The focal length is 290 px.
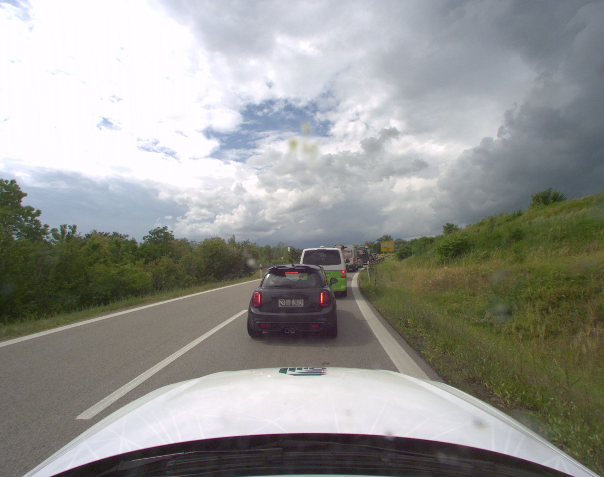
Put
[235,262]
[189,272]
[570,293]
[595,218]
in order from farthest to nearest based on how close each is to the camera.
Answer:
[235,262]
[189,272]
[595,218]
[570,293]

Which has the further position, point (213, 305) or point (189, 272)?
point (189, 272)

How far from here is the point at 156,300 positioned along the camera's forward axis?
35.9 feet

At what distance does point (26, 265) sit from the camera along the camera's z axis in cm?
1192

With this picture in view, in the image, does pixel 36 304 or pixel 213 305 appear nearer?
pixel 213 305

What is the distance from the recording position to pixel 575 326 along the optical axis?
5999mm

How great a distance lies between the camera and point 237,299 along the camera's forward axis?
10915 mm

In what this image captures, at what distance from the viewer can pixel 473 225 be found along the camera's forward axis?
40182mm

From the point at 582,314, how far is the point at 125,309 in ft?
39.4

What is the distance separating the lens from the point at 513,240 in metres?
19.0

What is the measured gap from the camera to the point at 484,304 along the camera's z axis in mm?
8243

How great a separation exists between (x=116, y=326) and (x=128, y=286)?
37.5ft

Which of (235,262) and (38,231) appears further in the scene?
(235,262)

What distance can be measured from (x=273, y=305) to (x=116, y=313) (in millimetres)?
5816

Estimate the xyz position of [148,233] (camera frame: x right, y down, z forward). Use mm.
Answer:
(-37891, -1083, 71604)

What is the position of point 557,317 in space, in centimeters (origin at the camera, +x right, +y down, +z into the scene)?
(580, 179, 656)

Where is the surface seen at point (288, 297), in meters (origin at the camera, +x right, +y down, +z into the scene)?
(-0.26, 1.11, 5.40)

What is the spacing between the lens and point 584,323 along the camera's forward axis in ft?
19.7

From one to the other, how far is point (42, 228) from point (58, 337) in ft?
55.1

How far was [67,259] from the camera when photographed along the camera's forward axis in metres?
14.6

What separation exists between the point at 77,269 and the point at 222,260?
16061mm

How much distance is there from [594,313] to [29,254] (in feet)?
60.5

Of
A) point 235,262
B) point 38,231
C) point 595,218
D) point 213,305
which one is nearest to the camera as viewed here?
point 213,305
